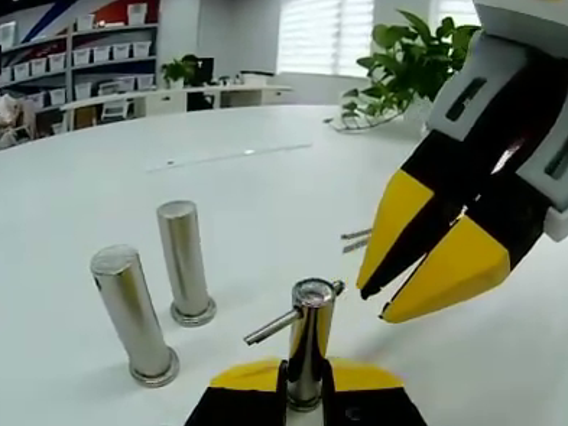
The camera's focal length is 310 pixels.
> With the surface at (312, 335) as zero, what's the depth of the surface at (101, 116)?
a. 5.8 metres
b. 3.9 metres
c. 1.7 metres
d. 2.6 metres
b
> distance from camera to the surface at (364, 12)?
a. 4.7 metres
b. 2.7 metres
b
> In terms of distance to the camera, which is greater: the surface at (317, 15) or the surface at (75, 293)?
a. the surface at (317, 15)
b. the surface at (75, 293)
a
